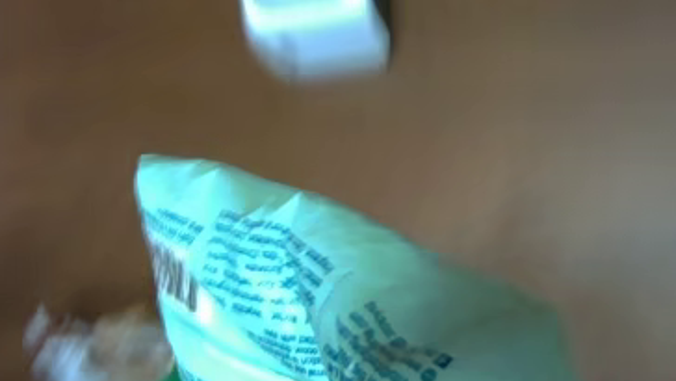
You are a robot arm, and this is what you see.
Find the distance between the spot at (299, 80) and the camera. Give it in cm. 46.7 cm, roughly.
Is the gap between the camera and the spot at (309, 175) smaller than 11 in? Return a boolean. false
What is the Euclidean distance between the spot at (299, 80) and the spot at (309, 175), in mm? I'd say 74 mm.
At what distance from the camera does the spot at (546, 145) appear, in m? The spot at (546, 145) sits about 0.379 m away.
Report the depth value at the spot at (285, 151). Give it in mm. 460 mm, roughly.
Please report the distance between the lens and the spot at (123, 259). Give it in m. About 0.501 m from the camera.
